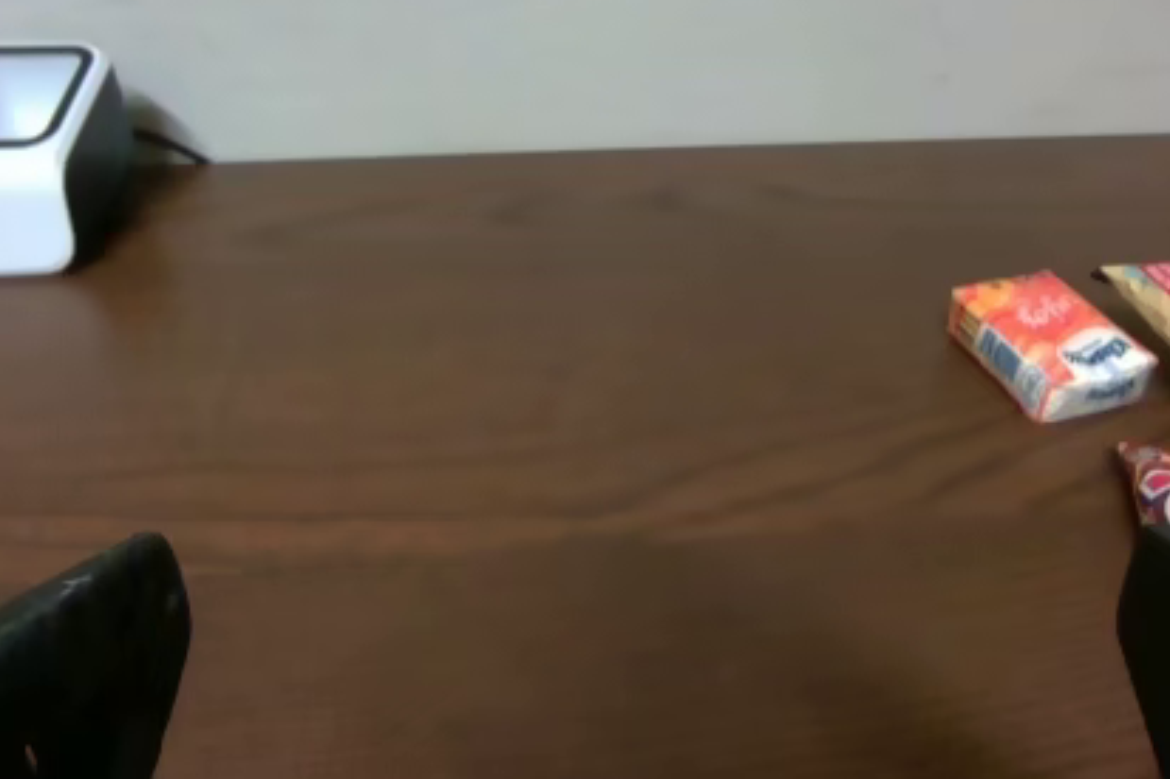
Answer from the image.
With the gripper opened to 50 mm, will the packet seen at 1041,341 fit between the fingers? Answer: No.
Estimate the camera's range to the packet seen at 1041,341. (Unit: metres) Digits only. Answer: 0.398
